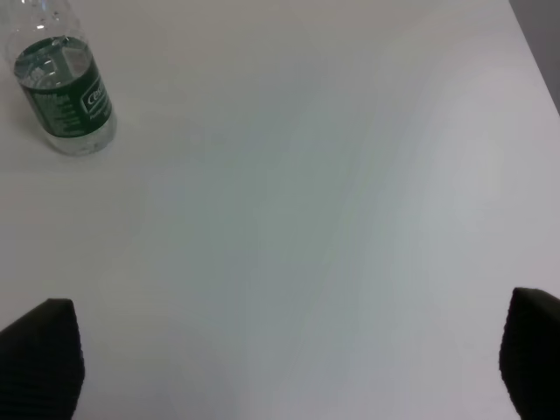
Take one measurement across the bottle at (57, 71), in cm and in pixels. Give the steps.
Physical span ≈ 5.5 cm
Endpoints: (21, 86), (92, 58)
Span in the image = √((92 - 21)² + (86 - 58)²) = 76 px
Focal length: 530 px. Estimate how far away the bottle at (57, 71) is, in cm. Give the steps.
Distance = focal length × physical span / span in the image = 530 × 5.5 / 76 = 38.4 cm
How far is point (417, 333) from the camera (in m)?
0.355
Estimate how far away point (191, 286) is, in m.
0.373
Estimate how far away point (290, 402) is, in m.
0.327
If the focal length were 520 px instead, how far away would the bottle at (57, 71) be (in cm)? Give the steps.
Distance = focal length × physical span / span in the image = 520 × 5.5 / 76 = 37.6 cm
